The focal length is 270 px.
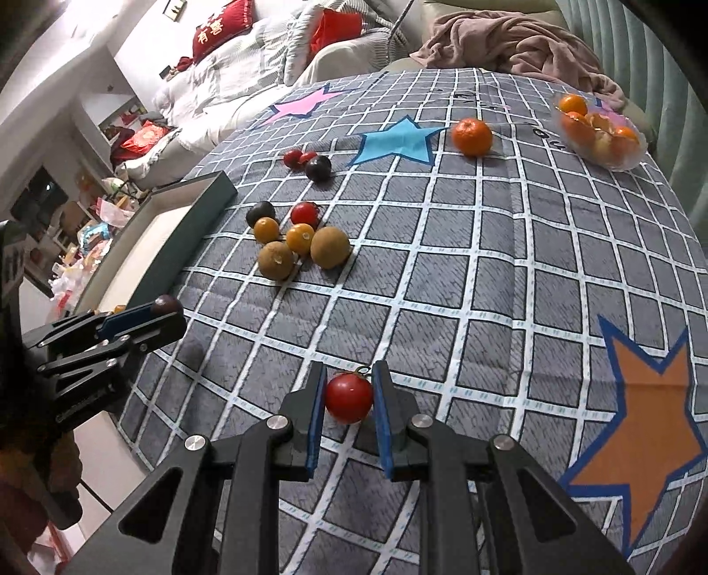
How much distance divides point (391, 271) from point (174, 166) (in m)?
2.16

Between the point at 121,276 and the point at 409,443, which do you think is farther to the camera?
the point at 121,276

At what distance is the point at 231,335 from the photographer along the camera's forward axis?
177 mm

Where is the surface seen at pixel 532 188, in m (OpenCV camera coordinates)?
(0.147, -0.091, 0.167)

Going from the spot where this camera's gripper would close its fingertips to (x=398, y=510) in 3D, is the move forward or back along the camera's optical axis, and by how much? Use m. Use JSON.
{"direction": "back", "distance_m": 0.033}

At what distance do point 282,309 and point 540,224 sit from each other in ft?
0.62

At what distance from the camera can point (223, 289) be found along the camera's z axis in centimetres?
20.4

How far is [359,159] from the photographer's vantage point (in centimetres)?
24.9

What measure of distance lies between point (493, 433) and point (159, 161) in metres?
2.40

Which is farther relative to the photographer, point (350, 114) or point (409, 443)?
point (350, 114)

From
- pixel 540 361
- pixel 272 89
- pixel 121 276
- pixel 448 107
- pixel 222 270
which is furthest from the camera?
pixel 272 89

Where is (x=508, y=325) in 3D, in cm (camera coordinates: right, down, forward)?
(8.5, 1.2, 12.5)

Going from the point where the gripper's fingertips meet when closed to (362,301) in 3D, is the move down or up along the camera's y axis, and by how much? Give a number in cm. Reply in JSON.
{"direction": "up", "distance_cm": 3.7}

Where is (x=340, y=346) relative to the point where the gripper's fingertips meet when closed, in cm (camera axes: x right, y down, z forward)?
(-0.5, -1.2, 2.0)

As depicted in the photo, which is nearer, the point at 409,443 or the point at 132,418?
the point at 409,443

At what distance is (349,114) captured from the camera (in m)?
0.33

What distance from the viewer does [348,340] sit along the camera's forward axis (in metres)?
0.15

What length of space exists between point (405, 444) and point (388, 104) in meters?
0.41

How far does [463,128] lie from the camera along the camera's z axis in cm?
18.9

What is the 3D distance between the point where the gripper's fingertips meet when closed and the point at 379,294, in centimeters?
5.5

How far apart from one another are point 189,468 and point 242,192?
30.1 centimetres

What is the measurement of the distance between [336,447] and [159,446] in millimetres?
139

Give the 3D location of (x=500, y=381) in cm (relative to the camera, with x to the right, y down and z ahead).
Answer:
(7.4, 3.9, 11.3)

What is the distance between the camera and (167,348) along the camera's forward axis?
0.626 feet

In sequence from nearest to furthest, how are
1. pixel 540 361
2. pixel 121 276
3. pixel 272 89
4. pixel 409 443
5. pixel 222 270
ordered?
pixel 409 443 → pixel 540 361 → pixel 222 270 → pixel 121 276 → pixel 272 89

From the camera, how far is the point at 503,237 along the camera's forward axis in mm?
153

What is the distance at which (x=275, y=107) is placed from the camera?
480 mm
